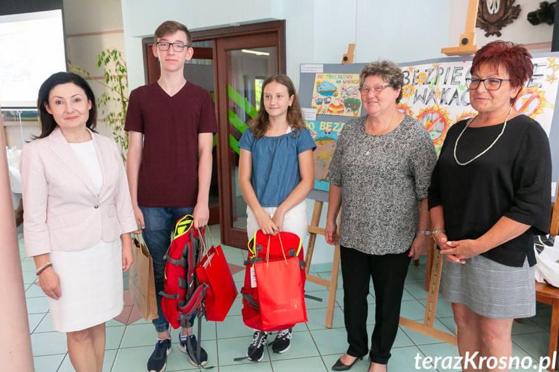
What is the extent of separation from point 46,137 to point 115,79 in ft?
12.4

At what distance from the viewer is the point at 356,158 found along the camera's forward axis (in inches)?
76.3

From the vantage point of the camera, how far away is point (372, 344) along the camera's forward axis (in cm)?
216

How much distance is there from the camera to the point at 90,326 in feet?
5.51

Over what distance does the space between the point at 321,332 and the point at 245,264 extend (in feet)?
2.76

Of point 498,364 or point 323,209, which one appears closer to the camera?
point 498,364

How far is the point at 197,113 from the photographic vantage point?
2.07 meters

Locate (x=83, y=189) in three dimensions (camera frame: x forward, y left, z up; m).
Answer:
(1.59, 0.76, -0.01)

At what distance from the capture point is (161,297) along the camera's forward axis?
2.24 meters

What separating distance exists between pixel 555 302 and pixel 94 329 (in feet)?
7.66

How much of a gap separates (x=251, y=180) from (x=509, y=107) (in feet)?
4.21

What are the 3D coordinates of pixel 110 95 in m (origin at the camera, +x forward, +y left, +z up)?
(5.13, 2.11, 1.14)

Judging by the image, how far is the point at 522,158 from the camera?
4.80 ft

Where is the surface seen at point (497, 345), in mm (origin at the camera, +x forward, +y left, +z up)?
(1644, -873, -638)

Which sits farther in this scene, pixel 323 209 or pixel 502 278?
pixel 323 209

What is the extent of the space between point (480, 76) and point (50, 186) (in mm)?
1683

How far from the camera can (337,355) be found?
2365 mm

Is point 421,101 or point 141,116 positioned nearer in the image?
point 141,116

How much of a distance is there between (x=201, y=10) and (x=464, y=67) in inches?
97.9

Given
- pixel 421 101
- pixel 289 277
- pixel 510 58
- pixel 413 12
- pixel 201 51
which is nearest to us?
pixel 510 58

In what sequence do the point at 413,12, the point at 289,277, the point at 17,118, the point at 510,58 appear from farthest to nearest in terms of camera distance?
1. the point at 17,118
2. the point at 413,12
3. the point at 289,277
4. the point at 510,58

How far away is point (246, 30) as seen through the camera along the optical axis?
3.66 meters

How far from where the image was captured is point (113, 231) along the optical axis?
5.67 feet
